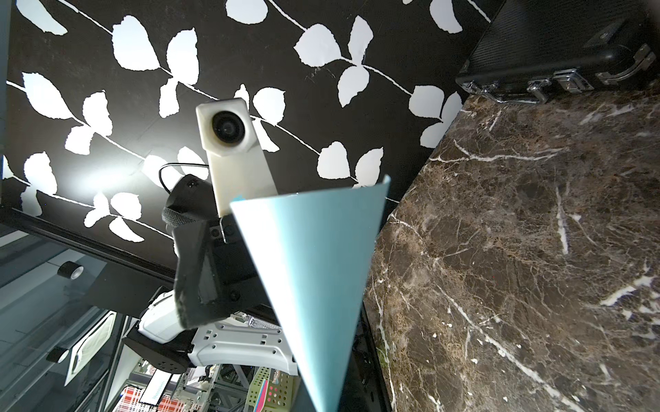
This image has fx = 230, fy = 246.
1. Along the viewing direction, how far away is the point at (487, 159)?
40.3 cm
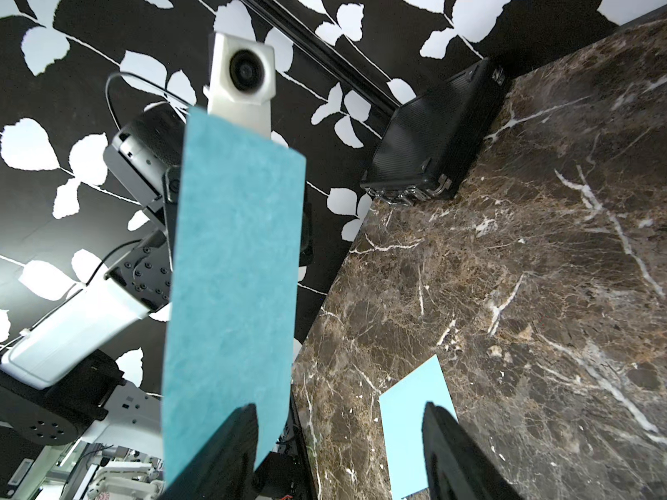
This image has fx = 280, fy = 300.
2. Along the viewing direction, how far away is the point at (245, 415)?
8.5 cm
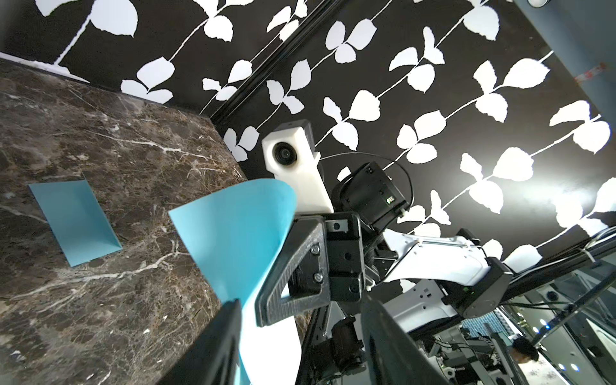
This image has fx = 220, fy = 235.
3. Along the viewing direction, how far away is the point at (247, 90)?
82.8 cm
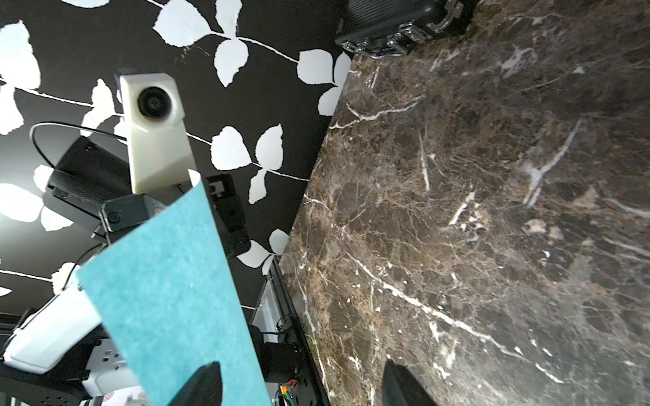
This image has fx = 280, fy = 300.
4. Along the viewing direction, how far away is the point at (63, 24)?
48.4 cm
